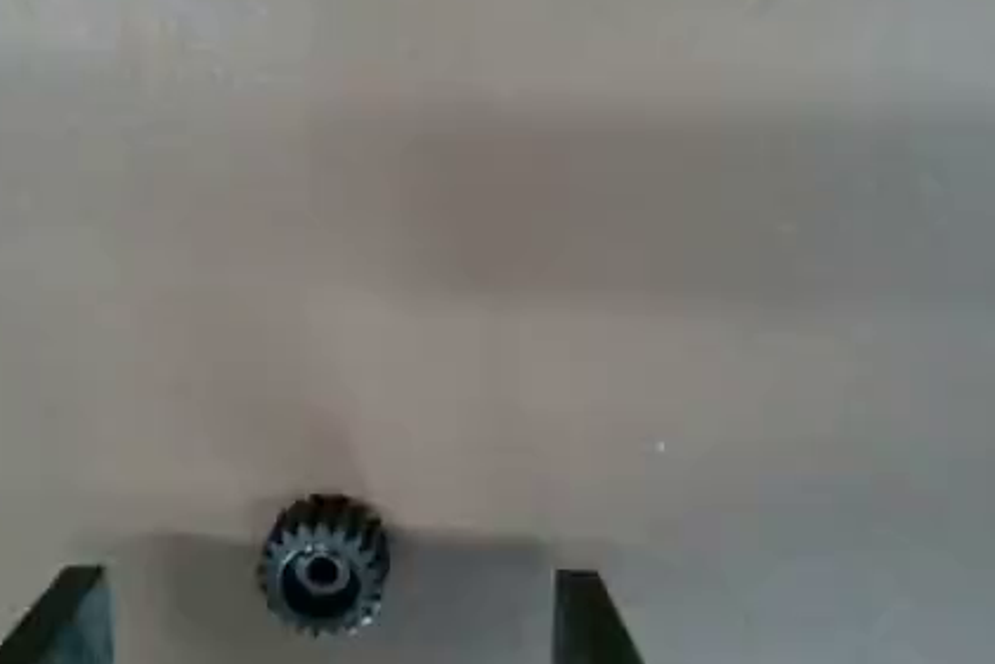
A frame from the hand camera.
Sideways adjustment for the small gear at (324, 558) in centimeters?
0.2cm to the left
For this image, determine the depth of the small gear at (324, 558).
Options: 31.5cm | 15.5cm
15.5cm
